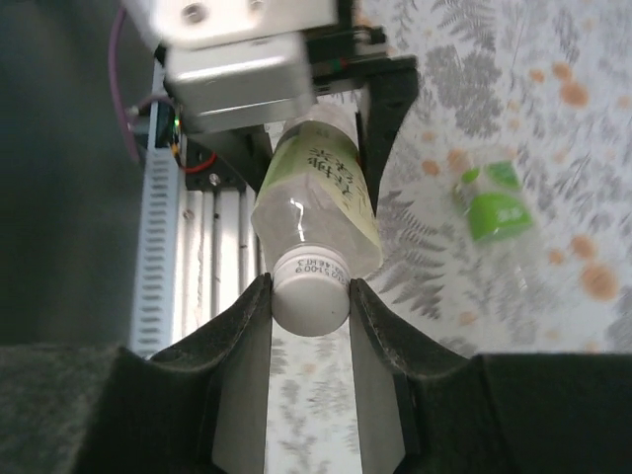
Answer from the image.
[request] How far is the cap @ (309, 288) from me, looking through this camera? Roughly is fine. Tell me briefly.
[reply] The cap @ (309, 288) lies at roughly 14 cm from the camera.
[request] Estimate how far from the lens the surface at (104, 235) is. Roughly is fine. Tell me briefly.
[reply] From the lens, the surface at (104, 235) is about 43 cm away.
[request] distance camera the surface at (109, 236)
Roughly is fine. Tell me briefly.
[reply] From where the picture was taken, the surface at (109, 236) is about 43 cm away.
